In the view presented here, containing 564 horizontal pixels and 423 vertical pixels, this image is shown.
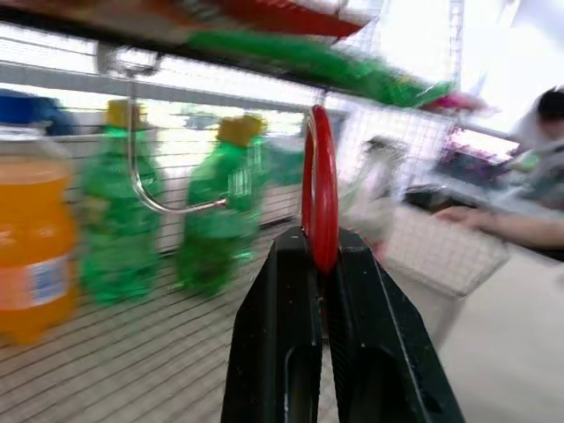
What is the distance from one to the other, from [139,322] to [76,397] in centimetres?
7.3

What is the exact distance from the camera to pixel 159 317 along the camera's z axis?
0.954 ft

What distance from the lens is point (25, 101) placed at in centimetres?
19.2

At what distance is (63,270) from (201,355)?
0.377 ft

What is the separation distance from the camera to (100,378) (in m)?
0.226

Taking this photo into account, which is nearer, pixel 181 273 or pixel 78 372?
pixel 78 372

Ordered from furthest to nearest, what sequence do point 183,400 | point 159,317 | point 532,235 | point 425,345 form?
point 532,235, point 159,317, point 183,400, point 425,345

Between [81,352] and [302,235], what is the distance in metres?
0.233

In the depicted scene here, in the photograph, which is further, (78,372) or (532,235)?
(532,235)

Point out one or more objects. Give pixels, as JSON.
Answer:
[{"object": "person", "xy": [529, 186]}, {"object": "metal hook", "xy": [136, 181]}]

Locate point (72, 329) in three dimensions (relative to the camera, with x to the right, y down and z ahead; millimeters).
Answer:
(-156, 85, 256)

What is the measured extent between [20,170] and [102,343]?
133mm

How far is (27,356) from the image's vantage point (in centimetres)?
22.7

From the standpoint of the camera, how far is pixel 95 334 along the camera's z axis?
0.257 metres

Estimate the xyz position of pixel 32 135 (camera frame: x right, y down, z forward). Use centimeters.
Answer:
(-14.7, -4.7, 20.2)

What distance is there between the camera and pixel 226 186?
286mm

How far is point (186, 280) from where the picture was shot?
32.2 cm

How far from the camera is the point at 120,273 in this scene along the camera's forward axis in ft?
0.918
